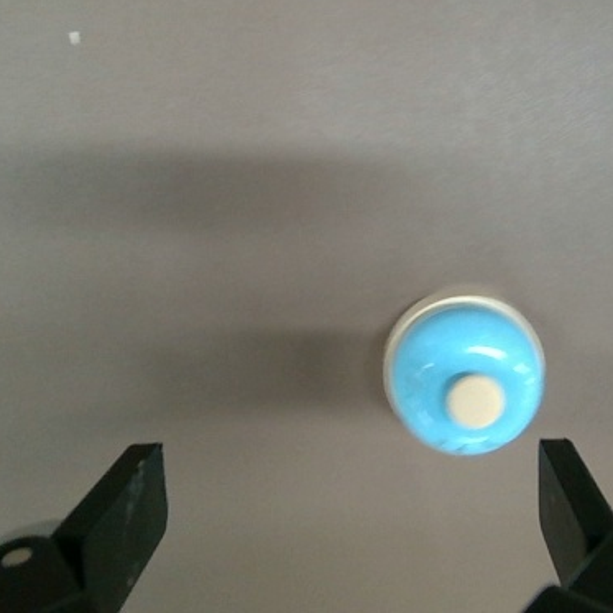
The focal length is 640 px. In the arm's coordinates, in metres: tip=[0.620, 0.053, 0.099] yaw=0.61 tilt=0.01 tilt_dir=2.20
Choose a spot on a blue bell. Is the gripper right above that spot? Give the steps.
Blue bell: pixel (464, 375)
Spot straight below the gripper: (365, 338)
Gap right in the image ≈ 0.037 m
Gap up in the image ≈ -0.004 m
Image right, in the arm's axes = (cos(yaw), sin(yaw)) = (cos(0.61), sin(0.61)) = (0.820, 0.573)
Image up, in the arm's axes = (-sin(yaw), cos(yaw)) = (-0.573, 0.820)
Move = gap right · image right + gap up · image up = 0.037 · (0.820, 0.573) + (-0.004) · (-0.573, 0.820) = (0.033, 0.018) m
Target = tip + move = (0.620, 0.053) + (0.033, 0.018) = (0.653, 0.071) m
Length of the move = √(0.033² + 0.018²) = 0.038 m
Lined up (within 0.02 m)? 0.038 ≥ 0.02, so no
